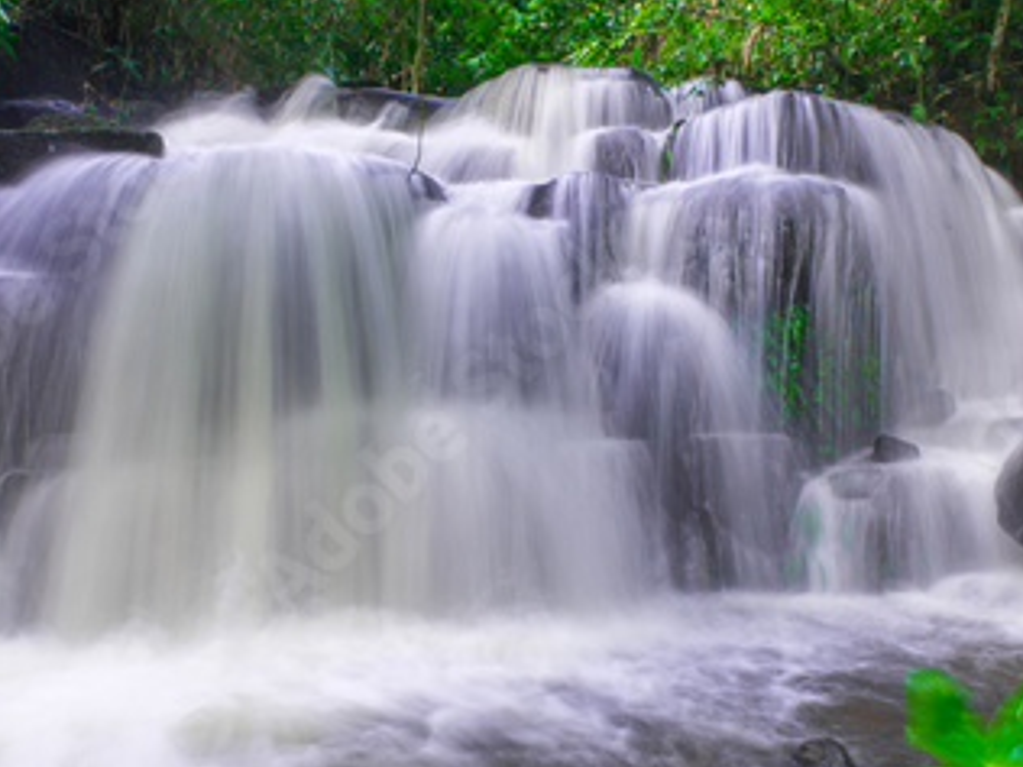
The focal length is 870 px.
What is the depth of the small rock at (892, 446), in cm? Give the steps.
Edge pixels: (871, 449), (920, 452)
Physical span ≈ 30.5 cm
Span in the image = √((920 - 871)² + (452 - 449)²) = 49 px
Depth = focal length · physical span / span in the image = 870 · 30.5 / 49 = 541.5 cm
